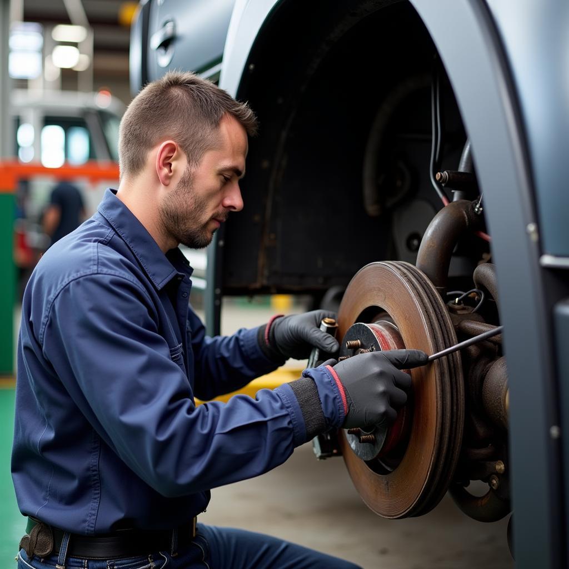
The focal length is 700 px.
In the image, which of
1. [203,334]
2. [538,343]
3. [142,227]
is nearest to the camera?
[538,343]

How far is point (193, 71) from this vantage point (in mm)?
2031

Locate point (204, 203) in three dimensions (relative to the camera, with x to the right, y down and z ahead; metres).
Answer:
(-0.15, -0.15, 1.30)

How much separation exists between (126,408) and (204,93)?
2.09ft

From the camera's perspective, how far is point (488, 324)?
3.97ft

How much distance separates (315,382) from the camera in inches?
45.0

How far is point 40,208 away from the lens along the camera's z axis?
9.51 metres

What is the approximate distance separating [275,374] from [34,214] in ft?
26.4

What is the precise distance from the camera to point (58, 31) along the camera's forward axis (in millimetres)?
14461

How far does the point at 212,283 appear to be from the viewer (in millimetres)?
1797

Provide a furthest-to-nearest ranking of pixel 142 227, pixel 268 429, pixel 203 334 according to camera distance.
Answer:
pixel 203 334 > pixel 142 227 > pixel 268 429

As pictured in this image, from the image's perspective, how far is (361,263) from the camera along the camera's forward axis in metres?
2.12

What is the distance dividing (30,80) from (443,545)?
57.6 feet

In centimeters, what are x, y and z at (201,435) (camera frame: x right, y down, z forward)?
(-13, 23, 105)

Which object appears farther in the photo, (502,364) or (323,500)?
(323,500)

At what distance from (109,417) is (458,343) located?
0.58 m

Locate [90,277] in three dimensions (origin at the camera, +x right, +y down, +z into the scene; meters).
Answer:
(-0.31, -0.01, 1.10)

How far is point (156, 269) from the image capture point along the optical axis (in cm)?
128

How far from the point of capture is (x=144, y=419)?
1.01 meters

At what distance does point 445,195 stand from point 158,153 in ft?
1.94

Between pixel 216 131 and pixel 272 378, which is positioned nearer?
pixel 216 131

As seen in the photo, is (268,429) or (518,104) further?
(268,429)

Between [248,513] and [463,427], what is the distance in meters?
1.28
